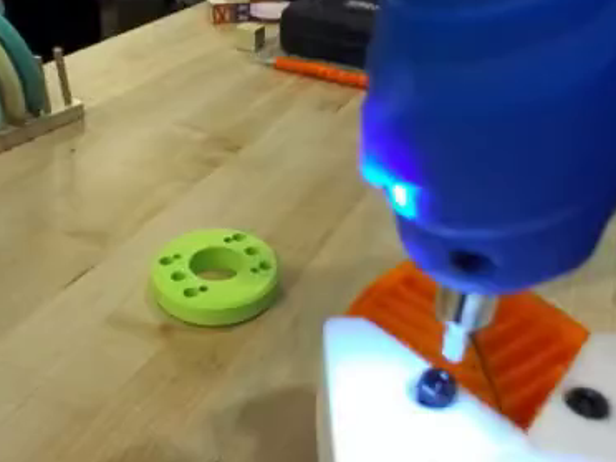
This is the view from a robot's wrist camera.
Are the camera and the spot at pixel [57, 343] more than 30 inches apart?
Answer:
no
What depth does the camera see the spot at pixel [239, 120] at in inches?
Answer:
25.8 inches from the camera.
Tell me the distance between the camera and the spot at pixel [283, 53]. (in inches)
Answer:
Maybe 33.0 inches.
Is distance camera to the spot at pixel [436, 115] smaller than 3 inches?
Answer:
no
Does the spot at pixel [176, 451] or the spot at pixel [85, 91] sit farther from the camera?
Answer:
My answer is the spot at pixel [85, 91].
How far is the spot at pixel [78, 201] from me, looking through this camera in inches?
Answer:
The depth is 20.0 inches.
